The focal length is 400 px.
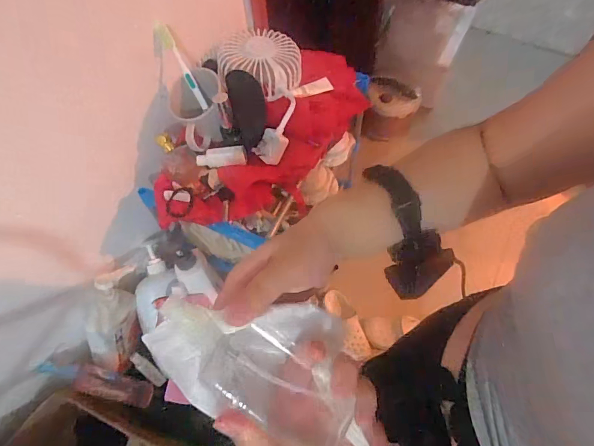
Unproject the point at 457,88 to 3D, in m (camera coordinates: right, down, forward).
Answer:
(0.769, -0.644, 1.910)

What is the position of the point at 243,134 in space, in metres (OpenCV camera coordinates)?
(-0.084, -0.140, 0.629)

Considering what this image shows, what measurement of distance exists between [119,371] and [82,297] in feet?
0.492

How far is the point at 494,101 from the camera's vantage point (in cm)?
205.1

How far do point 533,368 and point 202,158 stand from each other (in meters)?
0.516

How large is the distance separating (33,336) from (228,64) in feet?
1.757

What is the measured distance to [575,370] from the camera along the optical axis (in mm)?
214

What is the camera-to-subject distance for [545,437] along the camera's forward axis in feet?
0.792

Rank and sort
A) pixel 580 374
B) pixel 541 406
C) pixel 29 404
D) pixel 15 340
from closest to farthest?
pixel 580 374
pixel 541 406
pixel 15 340
pixel 29 404

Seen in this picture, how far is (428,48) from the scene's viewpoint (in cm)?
170.8

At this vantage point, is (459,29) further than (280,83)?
Yes

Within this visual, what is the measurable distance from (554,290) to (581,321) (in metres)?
0.026

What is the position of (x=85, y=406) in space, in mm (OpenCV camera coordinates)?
(-353, 306, 665)

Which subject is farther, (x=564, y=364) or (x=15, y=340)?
(x=15, y=340)

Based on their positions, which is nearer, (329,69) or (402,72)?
(329,69)

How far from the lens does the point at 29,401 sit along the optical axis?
65.7 centimetres

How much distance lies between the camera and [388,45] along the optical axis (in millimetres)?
1673

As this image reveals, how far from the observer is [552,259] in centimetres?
24.7

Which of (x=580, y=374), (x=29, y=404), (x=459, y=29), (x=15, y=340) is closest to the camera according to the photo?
(x=580, y=374)

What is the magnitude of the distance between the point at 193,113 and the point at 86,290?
356 millimetres

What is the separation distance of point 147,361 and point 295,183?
0.442 metres

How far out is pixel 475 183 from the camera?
36.5 cm

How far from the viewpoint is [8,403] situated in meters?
0.630
